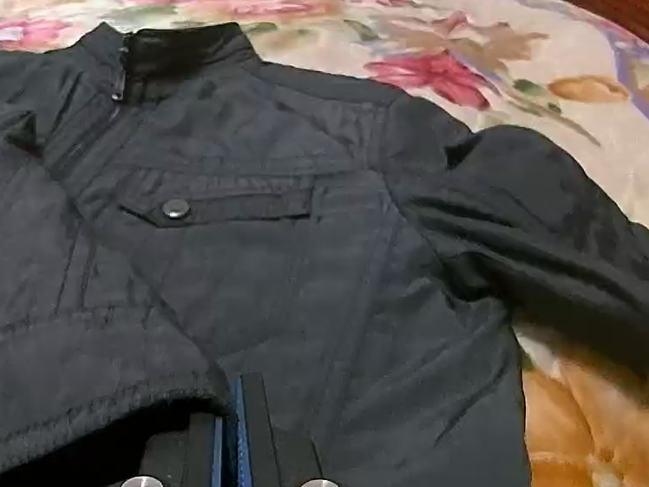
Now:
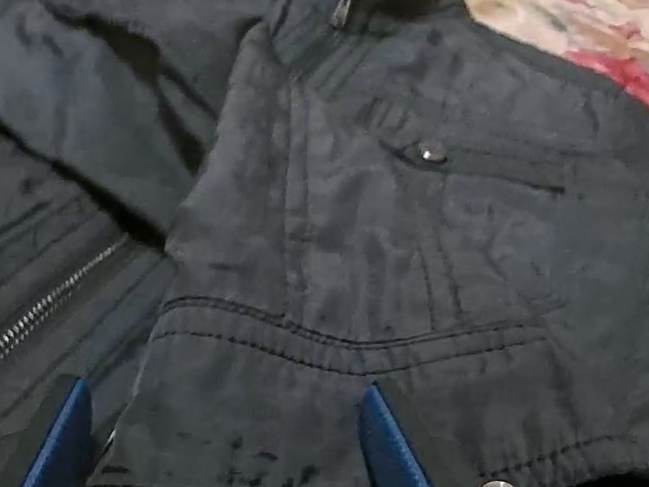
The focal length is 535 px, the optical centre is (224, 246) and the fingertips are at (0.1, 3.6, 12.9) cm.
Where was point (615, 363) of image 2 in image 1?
[329, 378]
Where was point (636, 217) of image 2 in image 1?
[375, 226]
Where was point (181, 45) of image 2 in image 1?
out of view
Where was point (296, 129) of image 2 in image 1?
out of view
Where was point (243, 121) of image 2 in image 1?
out of view
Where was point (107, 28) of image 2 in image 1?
out of view
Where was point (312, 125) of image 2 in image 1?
[11, 215]
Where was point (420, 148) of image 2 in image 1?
[165, 208]
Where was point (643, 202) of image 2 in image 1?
[387, 209]
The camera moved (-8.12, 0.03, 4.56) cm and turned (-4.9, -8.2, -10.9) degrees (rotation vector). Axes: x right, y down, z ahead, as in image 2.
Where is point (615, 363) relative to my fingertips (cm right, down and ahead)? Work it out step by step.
In image 1: (329, 378)
Lens distortion: too large to triangulate
Depth by eye ≈ 14.7 cm
Right of the camera ≈ 13.7 cm
Down from the camera ≈ 4.1 cm
Offset = (right, down, depth) − fingertips = (13.7, 4.1, 14.7) − (0.1, 3.6, 12.9) = (13.6, 0.5, 1.8) cm
Would closing now pinch that exact spot? no
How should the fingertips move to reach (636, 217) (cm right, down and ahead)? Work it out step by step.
In image 1: (375, 226)
Lens distortion: too large to triangulate
Depth by eye ≈ 19.9 cm
Right of the camera ≈ 19.7 cm
Down from the camera ≈ -1.4 cm
Offset = (right, down, depth) − fingertips = (19.7, -1.4, 19.9) − (0.1, 3.6, 12.9) = (19.6, -5.0, 7.0) cm
Would closing now pinch that exact spot? no
